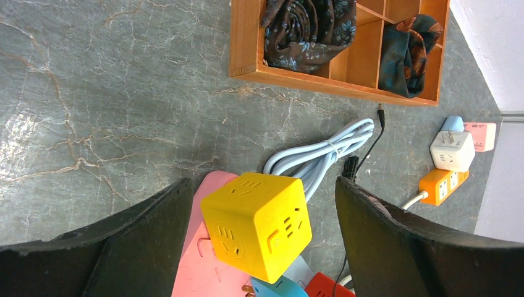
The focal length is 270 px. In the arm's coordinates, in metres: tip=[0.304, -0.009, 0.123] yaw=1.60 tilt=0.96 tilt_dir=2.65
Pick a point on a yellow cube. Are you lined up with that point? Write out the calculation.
Yellow cube: pixel (255, 210)
Where the gripper would land if it went straight down: (190, 161)
Error right in the image ≈ 0.009 m
Error up in the image ≈ -0.024 m
Image right, in the arm's axes = (cos(yaw), sin(yaw)) = (cos(1.60), sin(1.60)) = (-0.029, 1.000)
Image up, in the arm's axes = (-sin(yaw), cos(yaw)) = (-1.000, -0.029)
Move = error right · image right + error up · image up = 0.009 · (-0.029, 1.000) + (-0.024) · (-1.000, -0.029) = (0.024, 0.010) m
Target = tip + move = (0.304, -0.009) + (0.024, 0.010) = (0.328, 0.001) m
Length of the move = √(0.024² + 0.010²) = 0.026 m
Lined up (within 0.02 m)? 0.026 ≥ 0.02, so no
